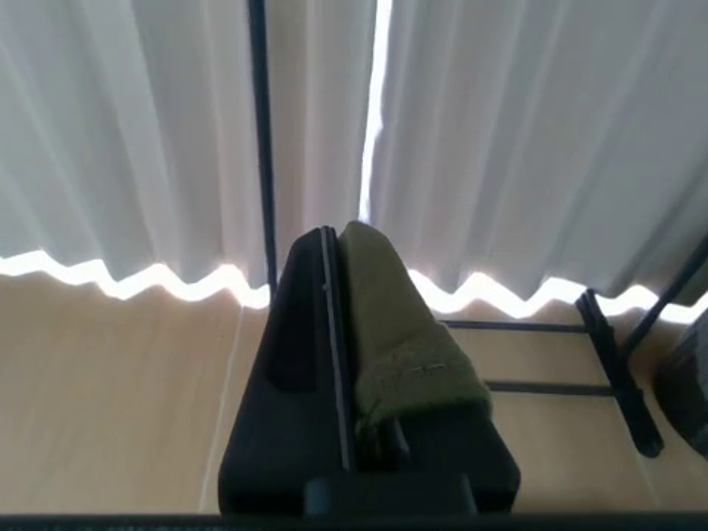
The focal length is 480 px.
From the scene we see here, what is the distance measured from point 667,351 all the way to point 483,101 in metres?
0.722

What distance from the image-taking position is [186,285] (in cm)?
122.8

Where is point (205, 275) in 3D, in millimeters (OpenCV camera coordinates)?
(-385, 24, 1233)

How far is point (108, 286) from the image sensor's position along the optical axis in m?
1.212

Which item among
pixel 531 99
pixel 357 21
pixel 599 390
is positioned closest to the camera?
pixel 357 21

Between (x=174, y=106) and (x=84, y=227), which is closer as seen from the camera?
(x=174, y=106)

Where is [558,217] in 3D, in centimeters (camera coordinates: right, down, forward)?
(42.5, -10.1, 106.1)

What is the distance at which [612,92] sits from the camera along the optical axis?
2.836 feet

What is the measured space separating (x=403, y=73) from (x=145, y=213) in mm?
678

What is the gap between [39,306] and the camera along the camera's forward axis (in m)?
1.161

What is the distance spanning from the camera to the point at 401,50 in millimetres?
811

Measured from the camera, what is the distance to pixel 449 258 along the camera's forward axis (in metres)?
1.176

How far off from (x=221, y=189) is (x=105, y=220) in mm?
305

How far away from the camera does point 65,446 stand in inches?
36.39

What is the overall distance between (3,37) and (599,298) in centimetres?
137.6

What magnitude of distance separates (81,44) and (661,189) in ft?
3.727

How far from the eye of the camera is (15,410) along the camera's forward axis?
96.9 cm

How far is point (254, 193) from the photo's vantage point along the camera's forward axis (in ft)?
3.349

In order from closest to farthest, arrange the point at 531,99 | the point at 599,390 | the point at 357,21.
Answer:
the point at 357,21, the point at 531,99, the point at 599,390

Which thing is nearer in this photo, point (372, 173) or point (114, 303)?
point (372, 173)

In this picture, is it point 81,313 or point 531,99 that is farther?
point 81,313

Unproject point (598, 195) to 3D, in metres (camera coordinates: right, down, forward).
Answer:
(0.499, -0.145, 1.050)

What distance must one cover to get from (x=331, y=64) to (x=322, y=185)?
263 millimetres
